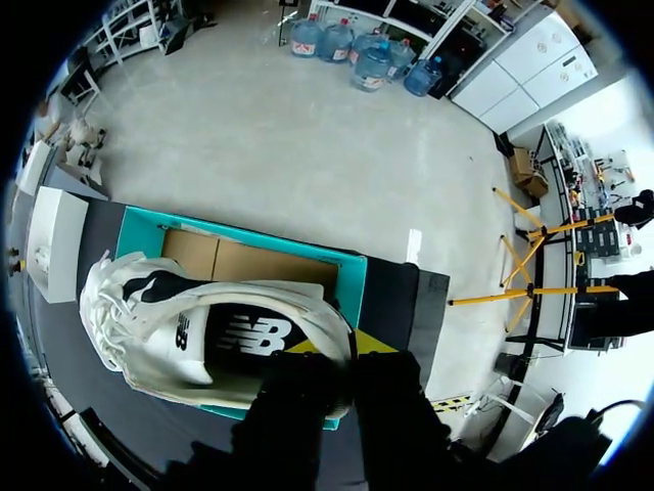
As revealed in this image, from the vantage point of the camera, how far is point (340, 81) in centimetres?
140.7

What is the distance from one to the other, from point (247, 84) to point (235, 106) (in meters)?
0.28

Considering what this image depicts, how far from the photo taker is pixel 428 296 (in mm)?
497

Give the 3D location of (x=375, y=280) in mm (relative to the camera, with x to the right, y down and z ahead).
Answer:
(73, 64, 465)

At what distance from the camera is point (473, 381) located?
142.7 cm

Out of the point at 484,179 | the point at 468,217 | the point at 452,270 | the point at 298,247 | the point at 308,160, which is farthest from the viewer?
the point at 484,179

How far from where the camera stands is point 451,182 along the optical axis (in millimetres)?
1539

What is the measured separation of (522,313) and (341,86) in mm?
2912

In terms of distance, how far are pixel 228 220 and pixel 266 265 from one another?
87.8 cm

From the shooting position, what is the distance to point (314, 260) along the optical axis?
0.42 metres

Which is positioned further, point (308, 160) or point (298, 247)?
point (308, 160)

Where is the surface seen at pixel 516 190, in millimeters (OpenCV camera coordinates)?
(2067, -722, 1848)

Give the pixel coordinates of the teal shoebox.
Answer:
[257,247]

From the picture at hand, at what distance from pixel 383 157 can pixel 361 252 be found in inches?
27.85

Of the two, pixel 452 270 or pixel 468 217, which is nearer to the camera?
pixel 452 270

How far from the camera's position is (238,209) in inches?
43.97

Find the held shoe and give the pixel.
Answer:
[205, 339]

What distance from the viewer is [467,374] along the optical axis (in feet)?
4.63

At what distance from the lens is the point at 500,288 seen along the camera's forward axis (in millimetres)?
1590
